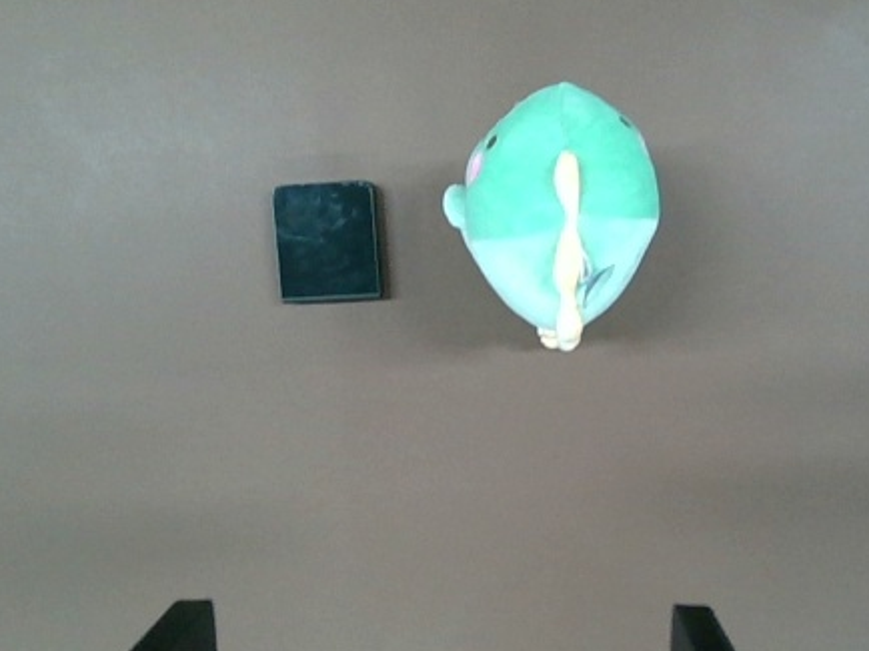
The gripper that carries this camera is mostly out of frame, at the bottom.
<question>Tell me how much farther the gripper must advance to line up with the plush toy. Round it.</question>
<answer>That'd be 22 centimeters.</answer>
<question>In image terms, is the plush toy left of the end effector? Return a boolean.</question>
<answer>False</answer>
